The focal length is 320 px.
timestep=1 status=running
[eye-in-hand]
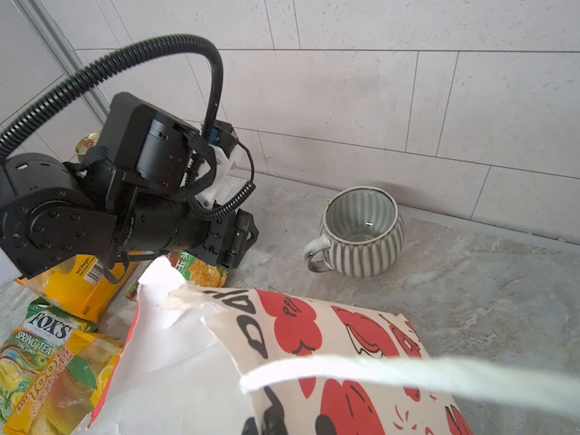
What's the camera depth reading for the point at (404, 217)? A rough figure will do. 19 in.
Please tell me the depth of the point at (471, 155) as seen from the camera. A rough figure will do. 16 in.
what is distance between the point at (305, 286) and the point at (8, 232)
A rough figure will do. 13 in.
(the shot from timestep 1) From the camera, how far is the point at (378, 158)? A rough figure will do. 19 in.
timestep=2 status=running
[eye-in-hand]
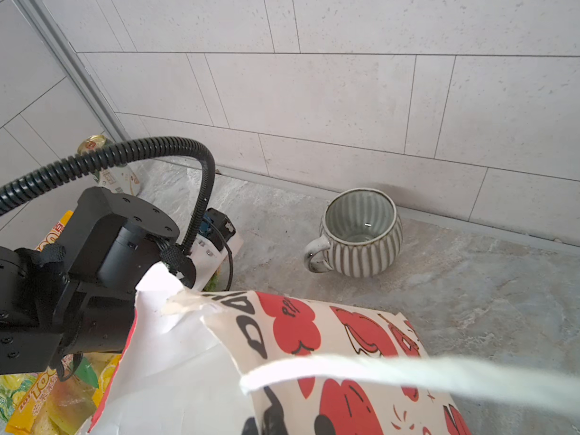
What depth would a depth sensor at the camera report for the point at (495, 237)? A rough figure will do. 17 in.
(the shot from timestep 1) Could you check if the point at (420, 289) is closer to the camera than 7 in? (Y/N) N.
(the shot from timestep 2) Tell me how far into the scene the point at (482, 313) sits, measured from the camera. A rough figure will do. 15 in.
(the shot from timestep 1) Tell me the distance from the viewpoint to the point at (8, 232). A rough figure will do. 8 in.
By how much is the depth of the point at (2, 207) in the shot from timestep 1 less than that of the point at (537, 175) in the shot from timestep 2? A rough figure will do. 8 in.
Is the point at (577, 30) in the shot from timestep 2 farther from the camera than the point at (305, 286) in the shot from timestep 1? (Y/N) N.
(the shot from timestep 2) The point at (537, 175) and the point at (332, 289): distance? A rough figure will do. 10 in.
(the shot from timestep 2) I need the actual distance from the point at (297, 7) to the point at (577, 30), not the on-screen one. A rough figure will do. 10 in.
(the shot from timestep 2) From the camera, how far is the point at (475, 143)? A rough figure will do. 16 in.
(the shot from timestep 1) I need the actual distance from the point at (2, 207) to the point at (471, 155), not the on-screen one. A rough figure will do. 18 in.
